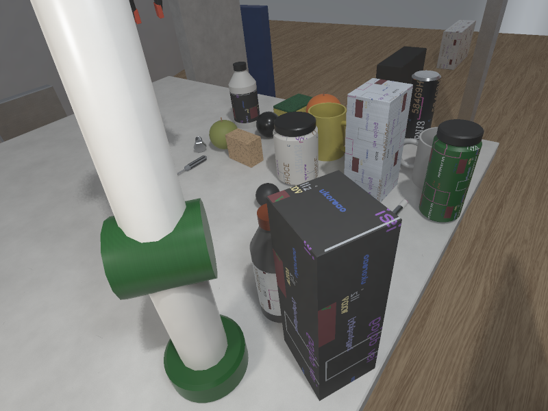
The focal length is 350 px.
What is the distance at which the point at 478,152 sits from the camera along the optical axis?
46.4 cm

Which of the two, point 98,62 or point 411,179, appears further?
point 411,179

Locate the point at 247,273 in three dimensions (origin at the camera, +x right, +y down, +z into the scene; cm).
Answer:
(-3.7, 9.7, 49.3)

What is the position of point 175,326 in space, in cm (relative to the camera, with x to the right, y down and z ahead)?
(-8.6, 10.6, 30.4)

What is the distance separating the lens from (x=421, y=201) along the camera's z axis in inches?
21.50

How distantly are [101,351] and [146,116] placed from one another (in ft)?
1.082

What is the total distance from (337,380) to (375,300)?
111mm

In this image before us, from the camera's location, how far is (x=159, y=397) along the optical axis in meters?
0.369

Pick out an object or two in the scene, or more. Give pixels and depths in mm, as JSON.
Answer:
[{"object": "screwdriver", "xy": [194, 164], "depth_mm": 729}, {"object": "jar", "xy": [296, 147], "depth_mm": 594}, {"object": "bottle", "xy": [244, 97], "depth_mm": 811}]

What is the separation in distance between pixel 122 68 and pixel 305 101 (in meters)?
0.726

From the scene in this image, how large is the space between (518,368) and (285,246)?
123.9 centimetres

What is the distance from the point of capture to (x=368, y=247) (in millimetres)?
243

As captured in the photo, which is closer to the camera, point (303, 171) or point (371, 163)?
point (371, 163)

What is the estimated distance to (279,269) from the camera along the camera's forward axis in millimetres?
318

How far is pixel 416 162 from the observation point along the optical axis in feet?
1.972

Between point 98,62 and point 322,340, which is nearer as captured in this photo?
point 98,62

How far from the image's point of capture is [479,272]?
4.648 feet

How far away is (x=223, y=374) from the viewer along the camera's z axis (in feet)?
1.138
